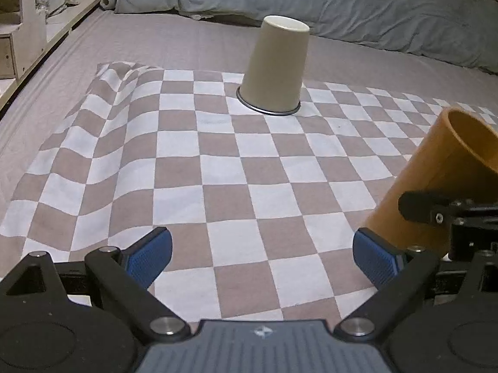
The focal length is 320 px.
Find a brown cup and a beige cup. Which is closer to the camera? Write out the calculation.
Brown cup: at (463, 158), depth: about 15.7 cm
Beige cup: at (271, 86), depth: about 37.5 cm
Depths: 15.7 < 37.5
Answer: brown cup
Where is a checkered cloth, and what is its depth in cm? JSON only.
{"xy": [261, 201], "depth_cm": 26.7}
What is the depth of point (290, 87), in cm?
38.3
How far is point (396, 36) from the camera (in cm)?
108.3
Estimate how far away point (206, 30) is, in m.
0.814
